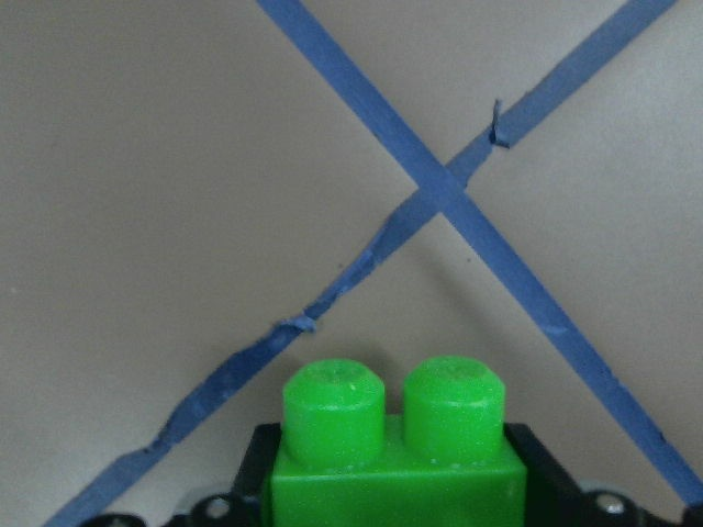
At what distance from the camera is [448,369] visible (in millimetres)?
134

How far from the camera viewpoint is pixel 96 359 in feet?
0.54

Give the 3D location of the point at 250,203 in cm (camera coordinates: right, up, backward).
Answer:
(-3.2, 1.9, -16.0)

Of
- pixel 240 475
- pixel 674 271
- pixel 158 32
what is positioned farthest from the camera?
pixel 674 271

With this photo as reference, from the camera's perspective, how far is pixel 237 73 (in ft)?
0.51

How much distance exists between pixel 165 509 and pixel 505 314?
134 millimetres

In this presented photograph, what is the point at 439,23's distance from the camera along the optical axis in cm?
15.5

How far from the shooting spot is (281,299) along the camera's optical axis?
0.543ft

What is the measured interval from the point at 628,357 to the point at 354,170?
4.47 inches

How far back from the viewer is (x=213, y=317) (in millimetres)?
165

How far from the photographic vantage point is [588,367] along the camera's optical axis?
0.17 m

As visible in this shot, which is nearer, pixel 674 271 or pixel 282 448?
pixel 282 448

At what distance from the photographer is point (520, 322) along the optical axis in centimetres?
17.1

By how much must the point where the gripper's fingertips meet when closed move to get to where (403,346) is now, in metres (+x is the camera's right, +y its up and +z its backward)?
(0.005, 0.030, -0.010)

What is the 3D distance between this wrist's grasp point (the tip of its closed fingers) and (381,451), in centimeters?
3.3

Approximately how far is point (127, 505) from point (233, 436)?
44 mm

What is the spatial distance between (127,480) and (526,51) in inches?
7.50

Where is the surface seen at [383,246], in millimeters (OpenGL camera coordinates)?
(10, 6, -165)

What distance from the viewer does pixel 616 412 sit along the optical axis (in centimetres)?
17.8

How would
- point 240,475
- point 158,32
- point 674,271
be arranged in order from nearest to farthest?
point 240,475 < point 158,32 < point 674,271

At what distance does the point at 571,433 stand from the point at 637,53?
12.7cm

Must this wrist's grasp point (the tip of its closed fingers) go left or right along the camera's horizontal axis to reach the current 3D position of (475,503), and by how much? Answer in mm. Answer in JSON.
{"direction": "right", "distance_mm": 18}

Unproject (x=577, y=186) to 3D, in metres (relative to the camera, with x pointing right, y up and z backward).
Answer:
(0.072, 0.025, -0.165)

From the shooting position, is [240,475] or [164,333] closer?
[240,475]

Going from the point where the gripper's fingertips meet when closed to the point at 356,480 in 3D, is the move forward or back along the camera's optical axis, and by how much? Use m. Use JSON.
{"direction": "back", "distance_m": 0.039}

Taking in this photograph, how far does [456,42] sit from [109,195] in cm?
11.7

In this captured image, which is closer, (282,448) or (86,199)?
(282,448)
